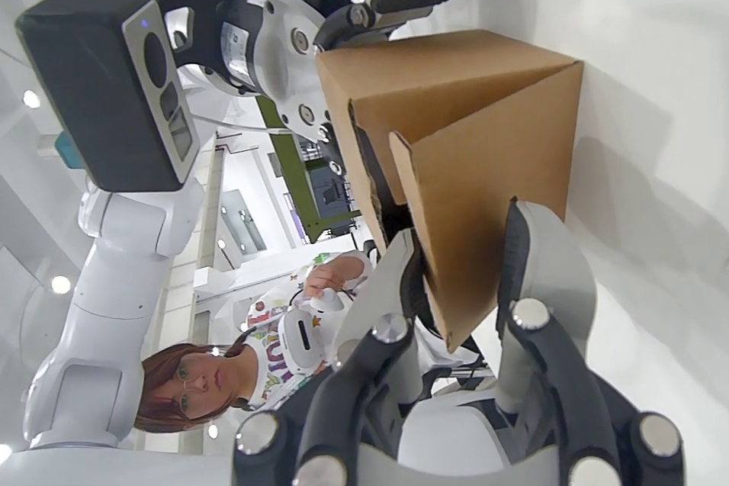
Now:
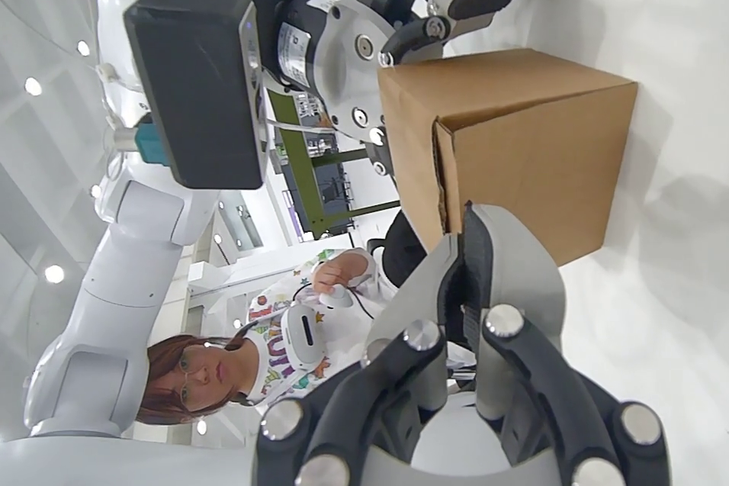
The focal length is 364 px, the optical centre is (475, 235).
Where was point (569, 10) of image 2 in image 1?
[515, 2]
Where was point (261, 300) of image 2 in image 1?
[258, 305]
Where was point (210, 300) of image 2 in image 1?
[217, 305]
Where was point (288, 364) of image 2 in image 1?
[286, 369]
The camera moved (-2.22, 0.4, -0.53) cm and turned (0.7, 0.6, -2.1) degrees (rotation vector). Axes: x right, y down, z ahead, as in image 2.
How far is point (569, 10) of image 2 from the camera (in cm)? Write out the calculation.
Same point in image 1: (515, 2)
Lens distortion: too large to triangulate
Depth by eye ~ 15.4 cm
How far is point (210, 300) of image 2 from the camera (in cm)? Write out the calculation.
Same point in image 1: (217, 305)
Lens distortion: small
Corrected for the turn = (217, 305) rotated by (-0.7, -0.6, 2.1) degrees = (208, 300)
Shift in x = 208 - 210 = -2 px, too small to triangulate
Depth by eye ~ 561.2 cm
